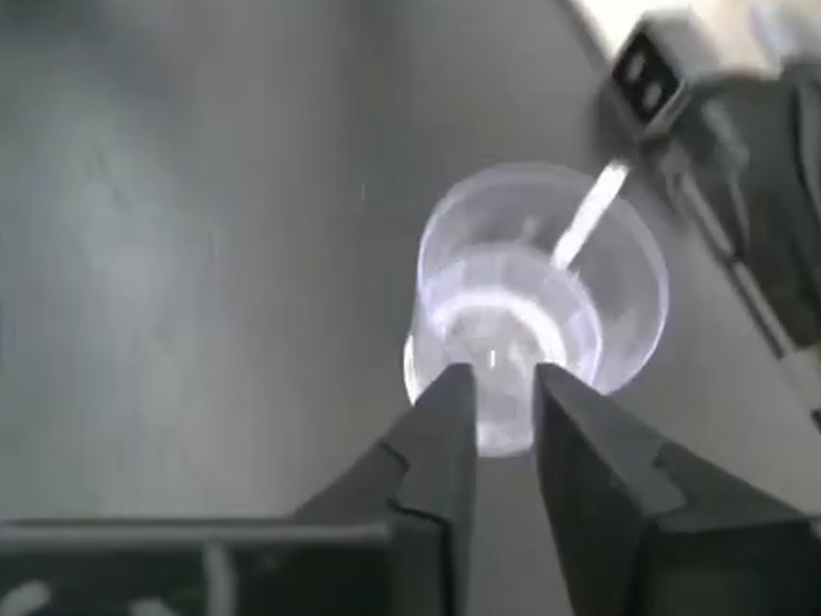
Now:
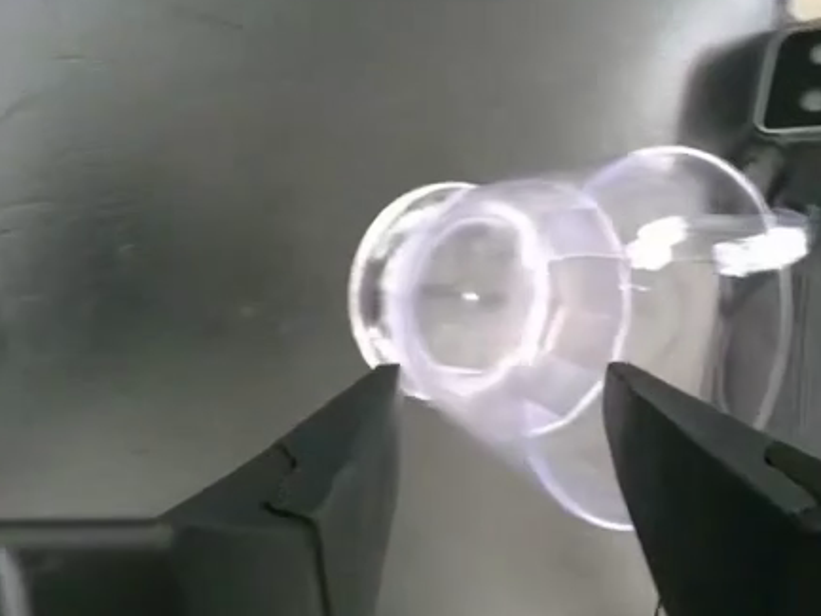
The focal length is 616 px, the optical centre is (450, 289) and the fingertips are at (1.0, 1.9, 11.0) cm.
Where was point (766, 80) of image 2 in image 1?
[621, 104]
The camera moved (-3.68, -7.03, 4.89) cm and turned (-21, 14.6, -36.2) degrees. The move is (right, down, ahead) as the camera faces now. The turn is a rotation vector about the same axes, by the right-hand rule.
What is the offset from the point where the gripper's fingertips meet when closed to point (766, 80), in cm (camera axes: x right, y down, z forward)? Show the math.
In image 1: (621, 104)
Lens distortion: small
Without the rotation = (621, 104) rotated by (21, -14.6, 36.2) degrees = (637, -35)
Shift in x = 637 - 766 = -129 px
Pixels from centre = 637 - 450 = 187 px
Depth = (focal length * move right - pixels from centre * move ahead) / shift = (616 * (-3.68) - 187 * 4.89) / (-129) = (-2266.88 - 914.43) / (-129) = -3181.31 / (-129) = 24.7 cm
Right of the camera ~ 12.8 cm
Down from the camera ~ -8.5 cm
From the fingertips = (right, down, depth) - fingertips = (12.8, -8.5, 24.7) - (1.0, 1.9, 11.0) = (11.8, -10.4, 13.7) cm
Between the fingers? no
